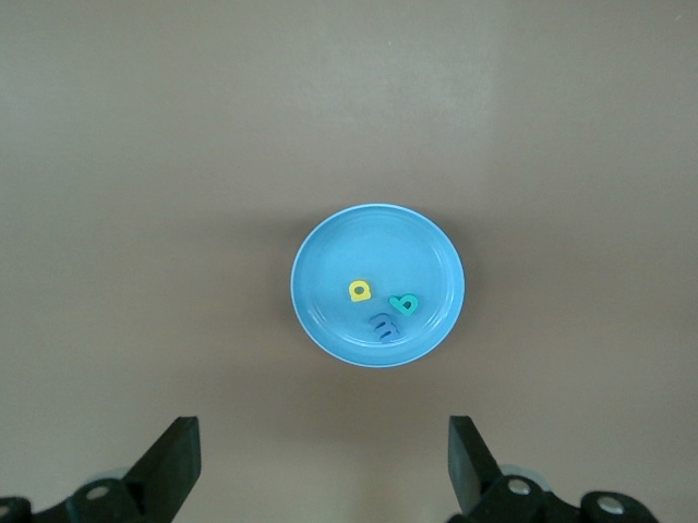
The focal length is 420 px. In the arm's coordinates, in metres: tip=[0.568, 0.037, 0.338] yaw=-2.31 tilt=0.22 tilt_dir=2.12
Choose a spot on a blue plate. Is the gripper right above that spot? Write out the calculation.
Blue plate: pixel (371, 234)
Where the gripper would land: (361, 234)
Error right in the picture ~ 0.011 m
Error up in the picture ~ -0.001 m
Picture right, in the arm's axes = (cos(yaw), sin(yaw)) = (cos(-2.31), sin(-2.31)) = (-0.674, -0.739)
Picture up, in the arm's axes = (-sin(yaw), cos(yaw)) = (0.739, -0.674)
Move = error right * picture right + error up * picture up = 0.011 * (-0.674, -0.739) + (-0.001) * (0.739, -0.674) = (-0.008, -0.007) m
Target = tip + move = (0.568, 0.037) + (-0.008, -0.007) = (0.560, 0.030) m
Length of the move = sqrt((-0.008)**2 + (-0.007)**2) = 0.011 m
Lined up (within 0.02 m)? 0.011 < 0.02, so yes
